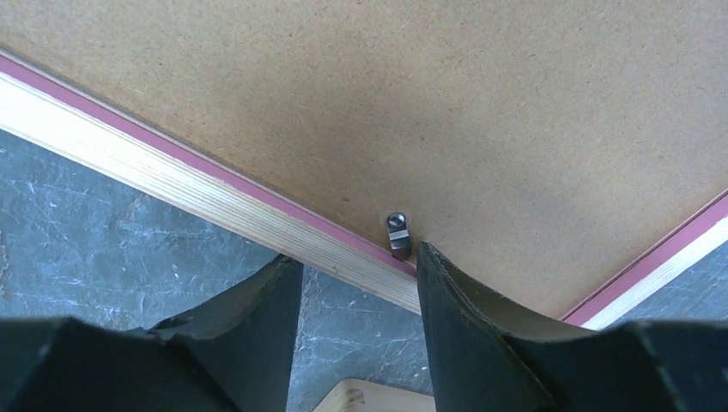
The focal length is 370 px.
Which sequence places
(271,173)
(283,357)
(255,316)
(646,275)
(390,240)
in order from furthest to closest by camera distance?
(646,275) > (390,240) > (271,173) > (283,357) > (255,316)

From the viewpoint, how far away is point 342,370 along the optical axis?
205 mm

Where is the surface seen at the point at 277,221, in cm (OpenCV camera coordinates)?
(-3.0, 0.5, 13.2)

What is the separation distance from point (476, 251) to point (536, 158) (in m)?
0.048

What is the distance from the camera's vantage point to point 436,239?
0.518 ft

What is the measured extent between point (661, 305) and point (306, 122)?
233 millimetres

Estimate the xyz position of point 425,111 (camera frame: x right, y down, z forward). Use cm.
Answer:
(2.1, -3.2, 12.5)

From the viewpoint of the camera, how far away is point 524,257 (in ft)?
0.557

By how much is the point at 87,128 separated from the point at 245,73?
48mm

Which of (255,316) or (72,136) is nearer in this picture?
(255,316)

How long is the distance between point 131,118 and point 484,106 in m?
0.114

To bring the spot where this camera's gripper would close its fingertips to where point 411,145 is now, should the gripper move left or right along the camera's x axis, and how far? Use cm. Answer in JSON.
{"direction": "right", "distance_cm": 1.9}

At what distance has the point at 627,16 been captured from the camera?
0.380 feet

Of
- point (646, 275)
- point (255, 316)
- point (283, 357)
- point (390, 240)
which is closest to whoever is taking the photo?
point (255, 316)

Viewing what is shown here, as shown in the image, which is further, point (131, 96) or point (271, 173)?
point (271, 173)

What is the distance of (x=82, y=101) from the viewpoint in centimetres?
10.6

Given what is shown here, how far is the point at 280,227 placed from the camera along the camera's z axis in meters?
0.133

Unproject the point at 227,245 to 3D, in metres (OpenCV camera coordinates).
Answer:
(-0.054, 0.015, 0.149)

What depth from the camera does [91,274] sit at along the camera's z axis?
0.147 m

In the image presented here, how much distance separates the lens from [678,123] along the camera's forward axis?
0.141 meters

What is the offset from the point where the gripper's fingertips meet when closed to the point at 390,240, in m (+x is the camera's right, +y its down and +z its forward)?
(0.013, -0.003, 0.003)

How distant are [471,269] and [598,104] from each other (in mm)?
83

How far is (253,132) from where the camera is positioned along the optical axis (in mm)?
121

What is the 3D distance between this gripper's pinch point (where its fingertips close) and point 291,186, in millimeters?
38

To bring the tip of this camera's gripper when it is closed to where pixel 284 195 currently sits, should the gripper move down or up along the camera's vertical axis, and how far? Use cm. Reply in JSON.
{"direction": "up", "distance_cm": 2.2}

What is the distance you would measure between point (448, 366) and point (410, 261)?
74mm
